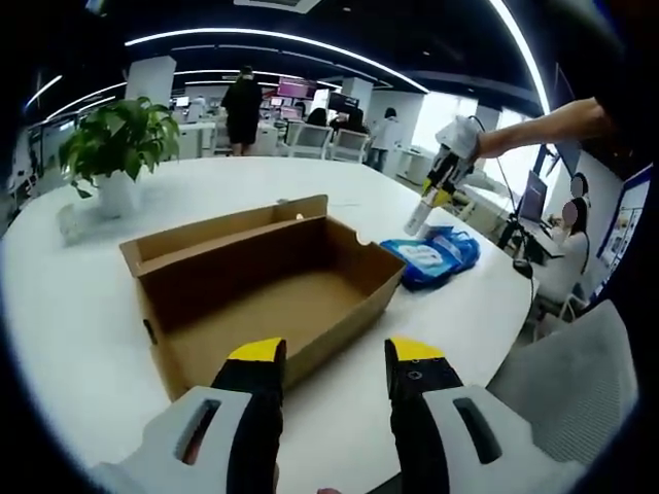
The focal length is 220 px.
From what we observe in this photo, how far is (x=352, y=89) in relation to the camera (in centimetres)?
533.9

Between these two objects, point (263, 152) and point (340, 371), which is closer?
point (340, 371)

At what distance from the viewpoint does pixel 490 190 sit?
12.006 ft

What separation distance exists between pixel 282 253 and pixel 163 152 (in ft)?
1.531

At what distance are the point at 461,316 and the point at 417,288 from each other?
0.103 m

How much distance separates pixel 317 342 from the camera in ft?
0.564

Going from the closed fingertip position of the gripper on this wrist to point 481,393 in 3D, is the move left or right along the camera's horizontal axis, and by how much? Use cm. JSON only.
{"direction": "right", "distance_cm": 5.3}

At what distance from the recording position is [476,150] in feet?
1.104

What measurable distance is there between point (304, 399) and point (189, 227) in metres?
0.321

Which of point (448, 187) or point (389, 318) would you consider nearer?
point (389, 318)

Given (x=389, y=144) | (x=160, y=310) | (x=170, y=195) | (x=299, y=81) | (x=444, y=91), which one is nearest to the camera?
(x=160, y=310)

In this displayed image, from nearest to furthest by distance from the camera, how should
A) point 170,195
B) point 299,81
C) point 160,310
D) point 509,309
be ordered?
point 160,310 → point 509,309 → point 170,195 → point 299,81

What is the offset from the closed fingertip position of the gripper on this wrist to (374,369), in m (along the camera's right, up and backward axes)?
(0.047, -0.103, -0.107)

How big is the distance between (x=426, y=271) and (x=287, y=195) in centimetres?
44.6

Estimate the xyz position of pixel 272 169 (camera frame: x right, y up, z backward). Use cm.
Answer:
(-27.0, 31.0, -83.1)

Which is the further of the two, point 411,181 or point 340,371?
point 411,181

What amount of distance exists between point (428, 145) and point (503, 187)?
7.205 ft

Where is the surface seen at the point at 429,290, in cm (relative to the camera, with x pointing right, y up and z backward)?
(17.6, -8.8, -38.3)

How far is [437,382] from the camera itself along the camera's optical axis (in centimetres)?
6.6

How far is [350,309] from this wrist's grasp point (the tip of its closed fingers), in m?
0.188

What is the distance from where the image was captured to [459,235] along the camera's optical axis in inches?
19.66

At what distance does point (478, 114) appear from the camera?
11.910 ft

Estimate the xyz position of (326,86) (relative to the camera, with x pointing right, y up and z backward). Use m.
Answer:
(-0.360, 5.222, -5.831)

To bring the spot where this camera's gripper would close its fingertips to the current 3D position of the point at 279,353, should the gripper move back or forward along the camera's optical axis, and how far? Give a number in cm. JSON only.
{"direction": "back", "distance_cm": 3.2}

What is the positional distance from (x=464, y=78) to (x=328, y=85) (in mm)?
4426

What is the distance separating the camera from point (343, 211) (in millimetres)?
602

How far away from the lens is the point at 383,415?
7.09 inches
